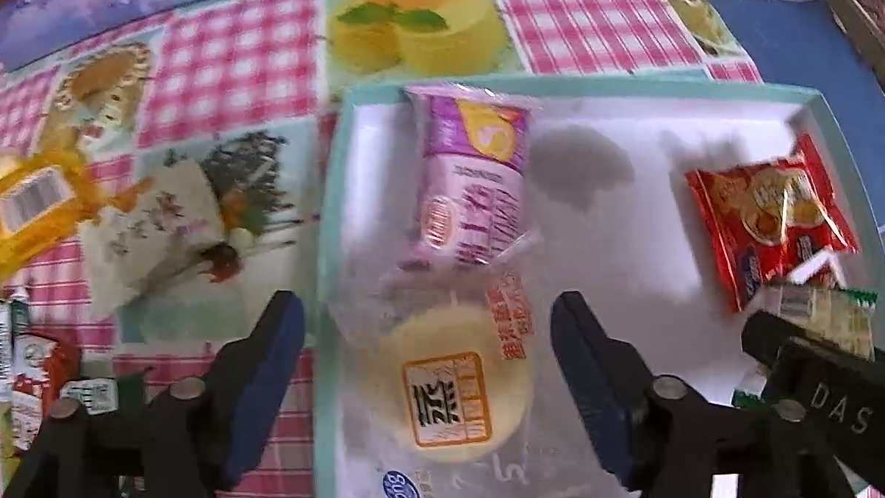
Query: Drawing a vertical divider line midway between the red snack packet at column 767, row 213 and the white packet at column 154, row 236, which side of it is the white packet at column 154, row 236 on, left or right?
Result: left
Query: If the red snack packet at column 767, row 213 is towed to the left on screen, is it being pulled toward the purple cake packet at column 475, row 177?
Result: yes
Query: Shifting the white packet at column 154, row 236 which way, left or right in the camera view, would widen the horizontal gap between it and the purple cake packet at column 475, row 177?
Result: left
